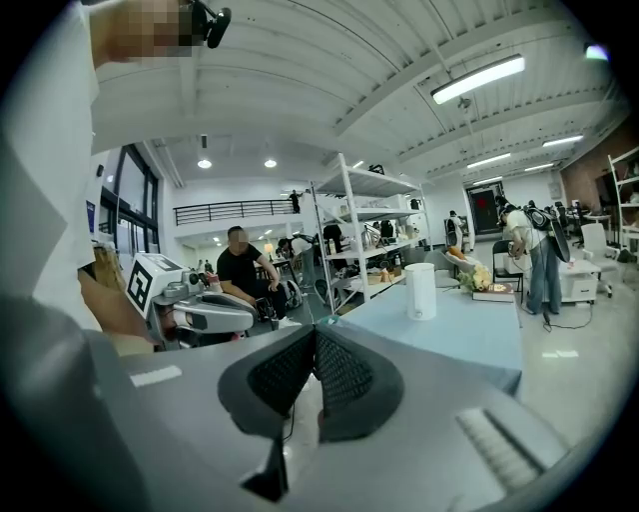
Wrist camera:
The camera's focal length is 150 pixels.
1. Give me the depth of pixel [319, 142]. (in m)
Maybe 1.95 m.
2. Camera-to-pixel [413, 196] range? (in m)
About 4.45 m from the camera.
3. What's the camera's distance to pixel [179, 196]? (in m)
Depth: 5.08 m.
4. Estimate the camera's range to pixel [432, 198]. (in m)
Looks like 4.71 m.
5. How far does the camera sit from pixel [316, 152]? (in m)
It's roughly 5.64 m from the lens.
6. Checking: how far is pixel [220, 278] from my camera right now? (in m)
Looks like 1.35 m.
